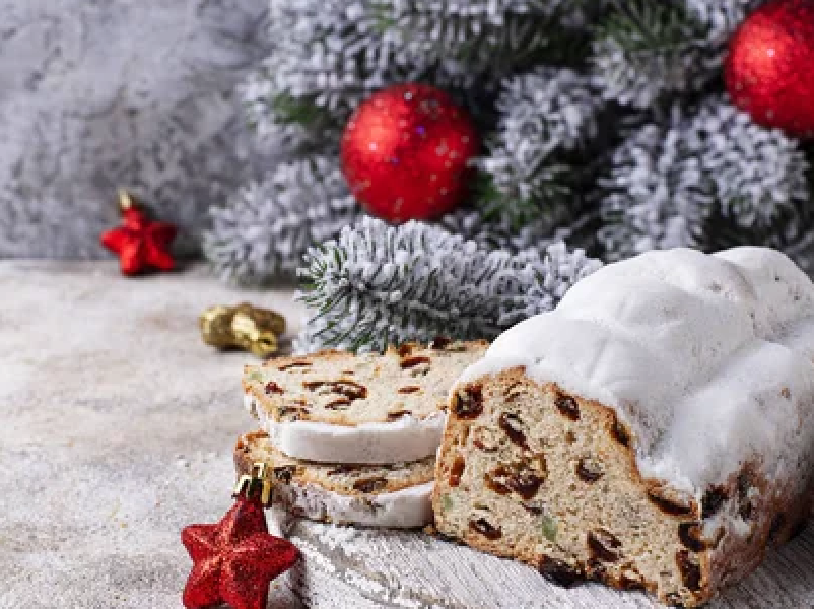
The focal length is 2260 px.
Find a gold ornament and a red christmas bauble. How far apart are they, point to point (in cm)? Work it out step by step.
Gold ornament: pixel (242, 327), depth: about 110.6 cm
Red christmas bauble: pixel (796, 65), depth: about 106.0 cm
Difference in the image plane: about 28.9 cm
Depth difference = 110.6 - 106.0 = 4.6 cm
Distance = sqrt(difference in the image plane^2 + depth difference^2) = sqrt(28.9^2 + 4.6^2) = 29.3 cm
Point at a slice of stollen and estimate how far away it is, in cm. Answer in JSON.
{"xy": [358, 400], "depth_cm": 86.1}
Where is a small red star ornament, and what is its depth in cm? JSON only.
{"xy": [236, 553], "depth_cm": 81.7}
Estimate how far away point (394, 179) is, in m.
1.133
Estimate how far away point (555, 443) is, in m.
0.776
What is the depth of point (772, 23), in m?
1.064
